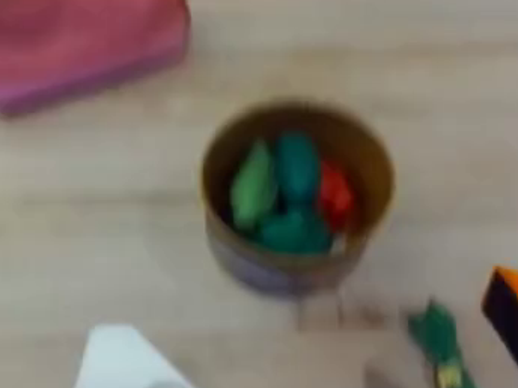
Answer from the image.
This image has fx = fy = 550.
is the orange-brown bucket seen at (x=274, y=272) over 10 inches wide No
